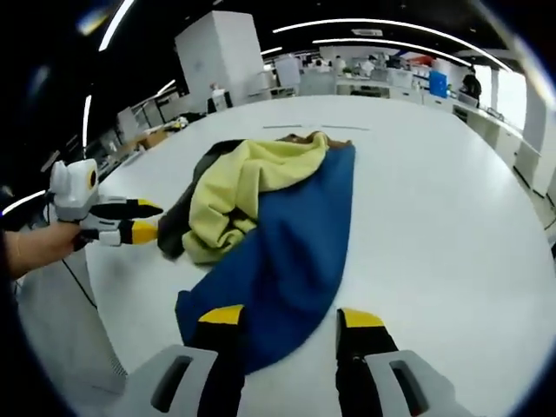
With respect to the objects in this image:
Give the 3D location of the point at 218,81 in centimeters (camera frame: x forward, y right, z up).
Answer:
(201.7, -104.1, 214.3)

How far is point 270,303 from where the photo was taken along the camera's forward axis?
12.6 cm

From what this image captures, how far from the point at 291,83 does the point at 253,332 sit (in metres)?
2.567

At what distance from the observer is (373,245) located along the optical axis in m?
0.152

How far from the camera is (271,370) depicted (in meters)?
0.095

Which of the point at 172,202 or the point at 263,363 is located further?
the point at 172,202

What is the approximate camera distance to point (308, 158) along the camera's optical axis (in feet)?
0.800

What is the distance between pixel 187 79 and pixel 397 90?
3182 mm

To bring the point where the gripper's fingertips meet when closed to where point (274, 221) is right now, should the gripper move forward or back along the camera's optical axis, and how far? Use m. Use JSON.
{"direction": "forward", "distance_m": 0.029}

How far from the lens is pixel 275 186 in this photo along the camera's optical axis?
0.185 metres

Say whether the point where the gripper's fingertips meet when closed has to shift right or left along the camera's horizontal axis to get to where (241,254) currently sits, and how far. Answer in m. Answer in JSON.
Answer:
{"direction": "left", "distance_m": 0.047}

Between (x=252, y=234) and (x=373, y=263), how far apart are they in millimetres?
105

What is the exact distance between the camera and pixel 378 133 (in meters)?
0.332

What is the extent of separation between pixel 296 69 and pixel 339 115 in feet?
6.700

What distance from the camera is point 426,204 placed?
0.172 m

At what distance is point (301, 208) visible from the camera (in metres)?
0.175

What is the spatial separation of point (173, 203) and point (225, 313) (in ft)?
0.845

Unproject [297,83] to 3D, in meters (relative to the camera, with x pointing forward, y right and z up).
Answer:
(1.851, 0.125, 1.776)

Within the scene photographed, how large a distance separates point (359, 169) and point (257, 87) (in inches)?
106.42

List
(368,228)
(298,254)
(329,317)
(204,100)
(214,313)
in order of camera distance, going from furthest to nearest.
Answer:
(204,100) → (368,228) → (298,254) → (329,317) → (214,313)

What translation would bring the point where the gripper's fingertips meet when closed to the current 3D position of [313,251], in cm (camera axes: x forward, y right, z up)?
(1.6, 0.9, 3.3)

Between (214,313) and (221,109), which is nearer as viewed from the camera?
(214,313)

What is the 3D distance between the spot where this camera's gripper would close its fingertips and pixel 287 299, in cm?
1.1

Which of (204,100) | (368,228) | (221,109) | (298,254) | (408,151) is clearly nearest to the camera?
(298,254)

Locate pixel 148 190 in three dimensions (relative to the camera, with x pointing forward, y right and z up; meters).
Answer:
(0.354, -0.343, 0.081)

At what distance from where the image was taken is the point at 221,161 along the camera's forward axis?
0.197m

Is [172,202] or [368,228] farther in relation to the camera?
[172,202]
